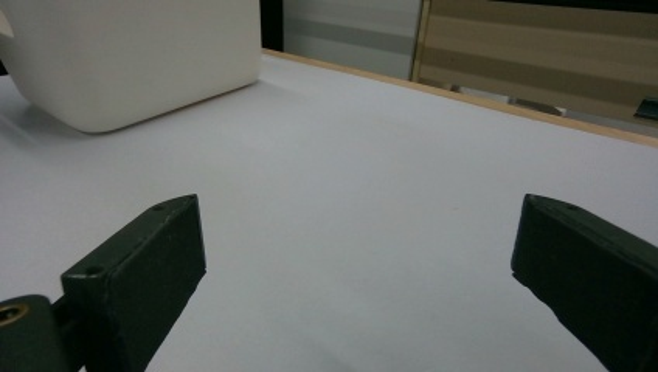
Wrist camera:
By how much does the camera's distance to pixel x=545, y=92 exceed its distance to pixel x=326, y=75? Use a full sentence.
In this image, pixel x=545, y=92 is behind pixel x=326, y=75 by roughly 720 mm.
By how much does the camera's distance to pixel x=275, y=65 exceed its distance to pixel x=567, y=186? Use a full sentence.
In this image, pixel x=275, y=65 is behind pixel x=567, y=186 by roughly 268 mm.
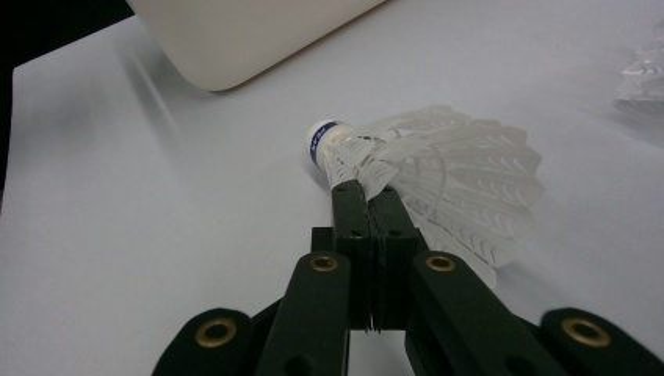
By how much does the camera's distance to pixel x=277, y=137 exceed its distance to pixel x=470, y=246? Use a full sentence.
In this image, pixel x=277, y=137 is behind pixel x=470, y=246 by roughly 97 mm.
